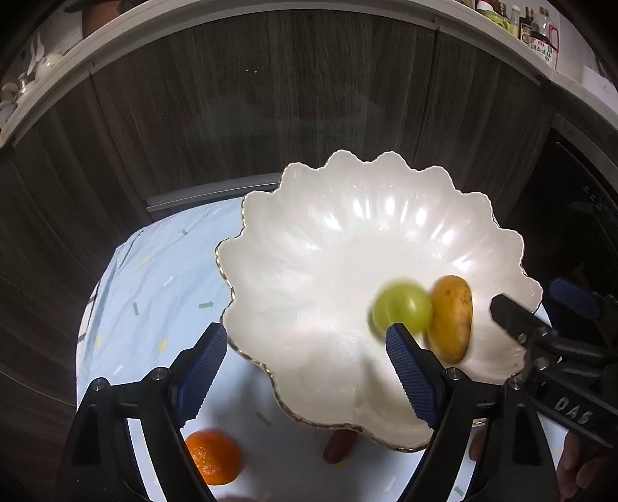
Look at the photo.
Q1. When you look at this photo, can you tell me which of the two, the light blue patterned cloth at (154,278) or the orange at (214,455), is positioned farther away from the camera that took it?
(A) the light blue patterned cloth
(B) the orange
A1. A

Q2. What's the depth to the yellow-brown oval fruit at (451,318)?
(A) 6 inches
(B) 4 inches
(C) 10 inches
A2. A

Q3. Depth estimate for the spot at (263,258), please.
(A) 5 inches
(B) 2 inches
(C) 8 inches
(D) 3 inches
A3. C

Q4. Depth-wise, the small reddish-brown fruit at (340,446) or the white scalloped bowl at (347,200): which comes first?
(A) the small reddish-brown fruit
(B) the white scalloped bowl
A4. A

